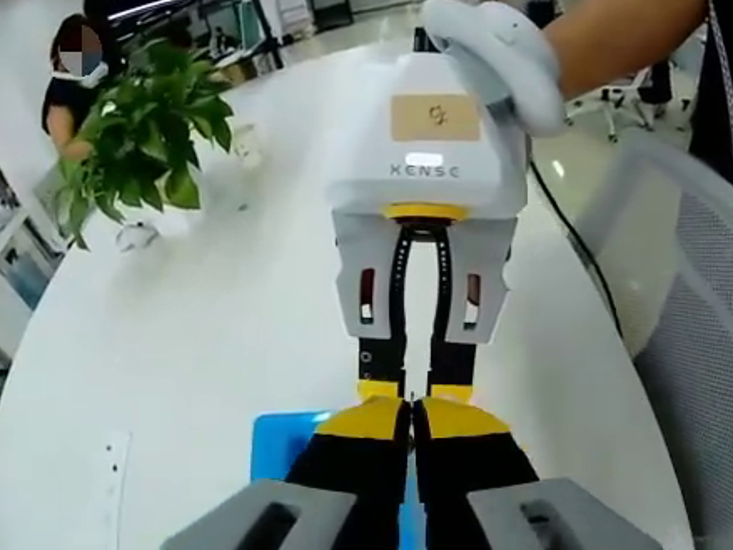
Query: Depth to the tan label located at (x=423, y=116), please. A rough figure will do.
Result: It's 10 cm away.
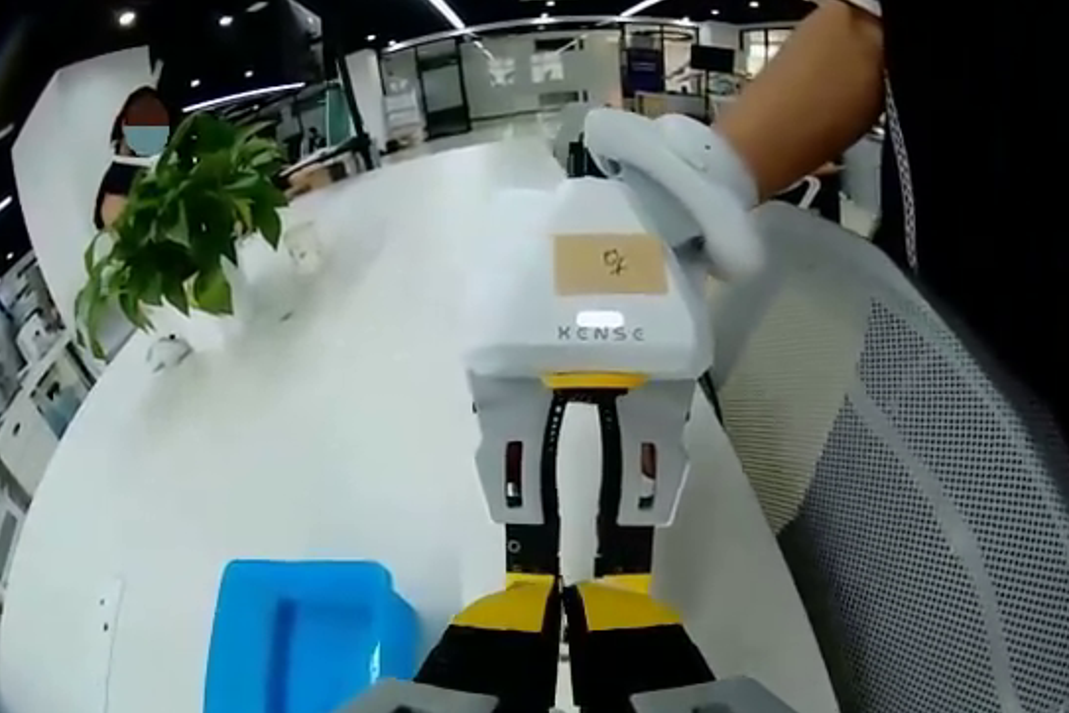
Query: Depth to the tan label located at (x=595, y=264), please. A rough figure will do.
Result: It's 9 cm away.
